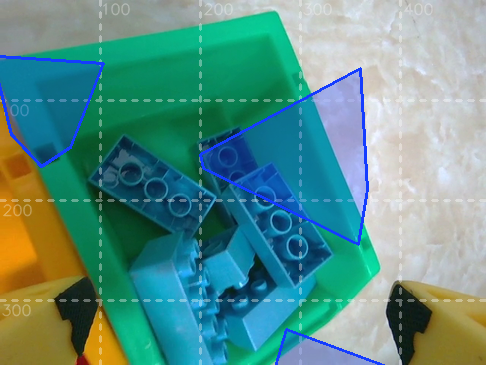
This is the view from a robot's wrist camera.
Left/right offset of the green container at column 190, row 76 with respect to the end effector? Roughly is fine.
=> left: 3 centimeters
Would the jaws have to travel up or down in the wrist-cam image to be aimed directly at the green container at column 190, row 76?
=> up
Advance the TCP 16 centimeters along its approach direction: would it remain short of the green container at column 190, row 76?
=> no
